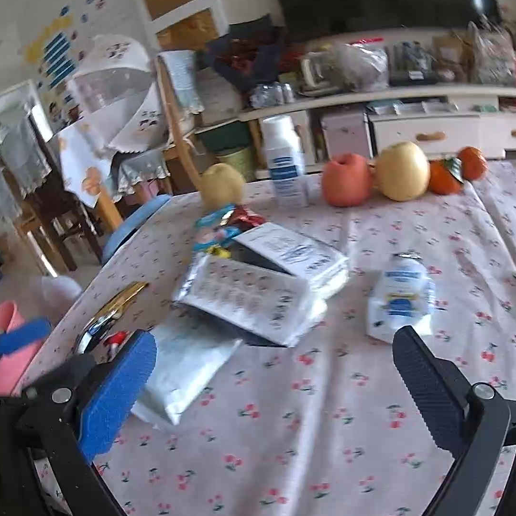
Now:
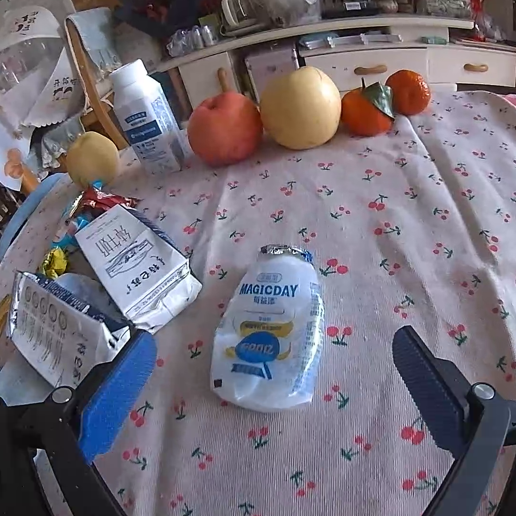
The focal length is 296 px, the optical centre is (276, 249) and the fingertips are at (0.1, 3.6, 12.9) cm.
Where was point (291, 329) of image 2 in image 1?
[418, 297]
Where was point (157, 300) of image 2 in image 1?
[326, 280]
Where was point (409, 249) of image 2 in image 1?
[476, 262]
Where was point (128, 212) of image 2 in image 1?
[282, 227]
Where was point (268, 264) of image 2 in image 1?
[401, 262]
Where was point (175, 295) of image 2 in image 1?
[337, 280]
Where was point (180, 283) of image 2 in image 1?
[339, 273]
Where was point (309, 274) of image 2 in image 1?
[424, 269]
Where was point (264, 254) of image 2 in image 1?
[397, 256]
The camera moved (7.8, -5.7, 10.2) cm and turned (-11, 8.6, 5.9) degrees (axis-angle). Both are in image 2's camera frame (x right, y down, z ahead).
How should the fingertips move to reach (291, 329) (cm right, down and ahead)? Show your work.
Same point in image 1: (418, 297)
Lens distortion: large, but it has little effect on this depth
Without the rotation = (418, 297) rotated by (11, -8.6, -5.9) degrees = (367, 227)
Disparity in y = 227 − 329 = -102 px
Pixels from centre = 227 − 249 = -22 px
Depth = (focal length × move down − pixels from centre × move ahead) / disparity = (296 × (-5.7) − (-22) × 10.2) / (-102) = (-1687.2 − (-224.4)) / (-102) = -1462.8 / (-102) = 14.3 cm
Right of the camera = (x − centre x) × depth / focal length = (291 − 276) × 14.3 / 296 = 0.7 cm
Down from the camera = (y − centre y) × depth / focal length = (329 − 249) × 14.3 / 296 = 3.9 cm
Offset = (right, down, depth) − fingertips = (0.7, 3.9, 14.3) − (0.1, 3.6, 12.9) = (0.6, 0.3, 1.4) cm
If I closed now, would that point be between the fingertips? maybe
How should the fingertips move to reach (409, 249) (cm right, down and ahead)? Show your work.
Same point in image 1: (476, 262)
Lens distortion: large, but it has little effect on this depth
Without the rotation = (476, 262) rotated by (11, -8.6, -5.9) degrees = (417, 189)
Disparity in y = 189 − 249 = -60 px
Pixels from centre = 189 − 249 = -60 px
Depth = (focal length × move down − pixels from centre × move ahead) / disparity = (296 × (-5.7) − (-60) × 10.2) / (-60) = (-1687.2 − (-612)) / (-60) = -1075.2 / (-60) = 17.9 cm
Right of the camera ≈ 8.7 cm
Down from the camera ≈ 0.0 cm
Offset = (right, down, depth) − fingertips = (8.7, 0.0, 17.9) − (0.1, 3.6, 12.9) = (8.6, -3.6, 5.0) cm
If I closed now, would that point be between the fingertips? no
